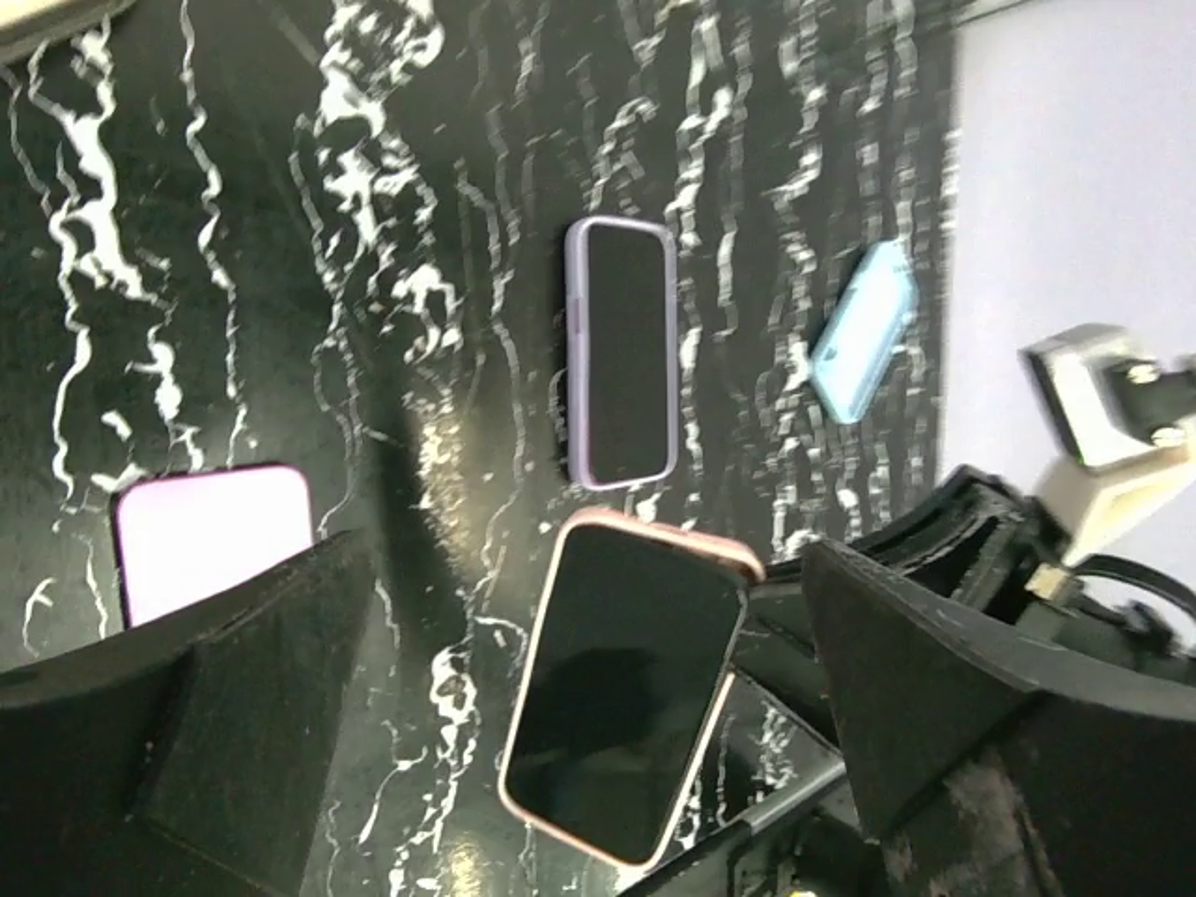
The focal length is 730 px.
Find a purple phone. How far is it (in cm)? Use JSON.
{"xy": [621, 260], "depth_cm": 41.4}
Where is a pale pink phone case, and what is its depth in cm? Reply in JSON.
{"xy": [200, 533], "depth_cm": 28.5}
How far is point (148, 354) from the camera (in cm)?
27.3
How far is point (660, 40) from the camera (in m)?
0.434
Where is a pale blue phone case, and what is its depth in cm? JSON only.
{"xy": [879, 307], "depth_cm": 61.9}
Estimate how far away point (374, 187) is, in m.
0.326
